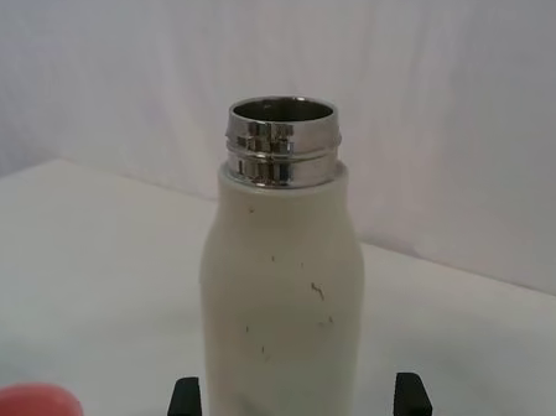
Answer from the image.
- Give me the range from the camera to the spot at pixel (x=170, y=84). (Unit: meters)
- 0.601 metres
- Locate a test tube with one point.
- not in frame
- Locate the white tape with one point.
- not in the image
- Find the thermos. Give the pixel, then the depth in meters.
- (x=282, y=323), 0.190 metres
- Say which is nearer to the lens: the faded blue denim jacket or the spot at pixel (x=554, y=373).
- not in frame
